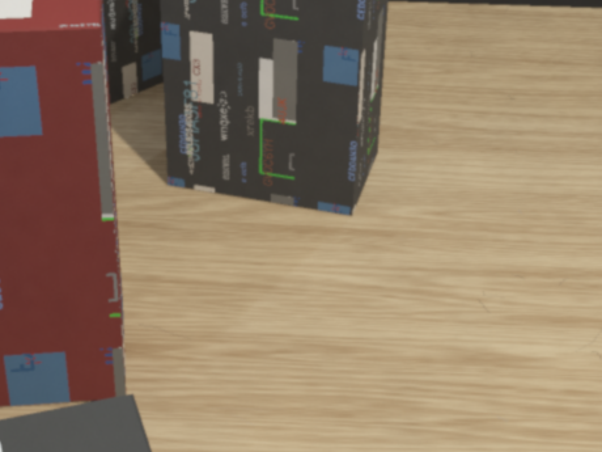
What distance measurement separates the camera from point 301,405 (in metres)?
0.55

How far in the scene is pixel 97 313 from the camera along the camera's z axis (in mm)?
520

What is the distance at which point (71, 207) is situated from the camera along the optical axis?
49.0 centimetres

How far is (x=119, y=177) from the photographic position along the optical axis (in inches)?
27.05

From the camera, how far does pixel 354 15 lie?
600mm

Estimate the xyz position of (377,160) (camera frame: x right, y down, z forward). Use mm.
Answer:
(41, -35, 707)

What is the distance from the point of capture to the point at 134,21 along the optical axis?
73.3 cm

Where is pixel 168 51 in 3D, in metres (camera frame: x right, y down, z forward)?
(-0.064, -0.084, 0.636)

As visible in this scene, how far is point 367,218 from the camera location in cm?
66.2

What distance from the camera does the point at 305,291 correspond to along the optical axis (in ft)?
2.01

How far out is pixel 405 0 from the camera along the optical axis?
1.03 m

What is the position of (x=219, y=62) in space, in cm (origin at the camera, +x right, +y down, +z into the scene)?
(-3.9, -7.9, 63.2)
